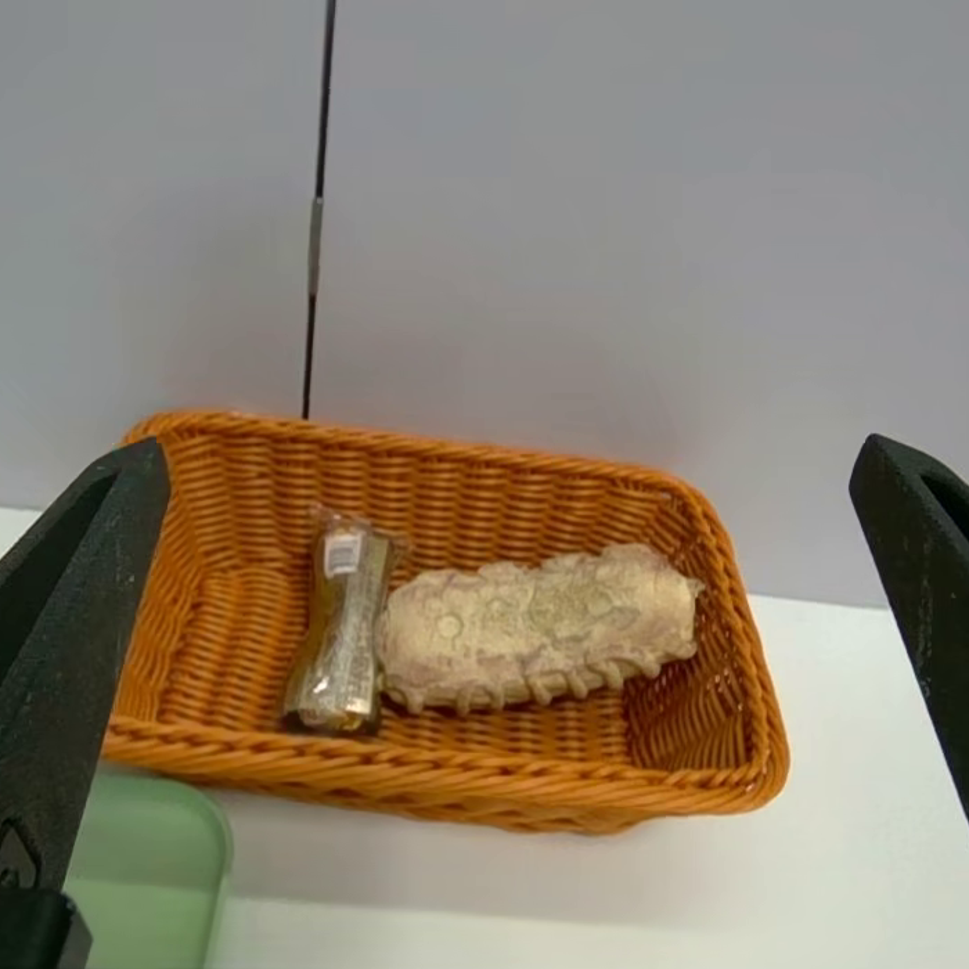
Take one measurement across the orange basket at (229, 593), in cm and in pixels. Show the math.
Physical size ~ 18.0 cm
Edge pixels: (429, 818), (478, 446)
Size in the image = sqrt((478 - 429)**2 + (818 - 446)**2) = 375 px
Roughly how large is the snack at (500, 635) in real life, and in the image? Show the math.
Physical size ~ 14.2 cm
Edge pixels: (381, 652), (694, 608)
Size in the image = sqrt((694 - 381)**2 + (652 - 608)**2) = 316 px
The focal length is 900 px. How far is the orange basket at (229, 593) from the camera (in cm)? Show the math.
Distance from the camera = focal length * physical size / size in the image = 900 * 18.0 / 375 = 43.2 cm
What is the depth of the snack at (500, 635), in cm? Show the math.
Distance from the camera = focal length * physical size / size in the image = 900 * 14.2 / 316 = 40.4 cm
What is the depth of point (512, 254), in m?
0.40
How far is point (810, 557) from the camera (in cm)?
52.1
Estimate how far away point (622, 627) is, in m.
0.40
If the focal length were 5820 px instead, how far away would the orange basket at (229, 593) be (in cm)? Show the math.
Distance from the camera = focal length * physical size / size in the image = 5820 * 18.0 / 375 = 279.4 cm
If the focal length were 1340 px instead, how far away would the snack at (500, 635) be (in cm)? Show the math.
Distance from the camera = focal length * physical size / size in the image = 1340 * 14.2 / 316 = 60.2 cm
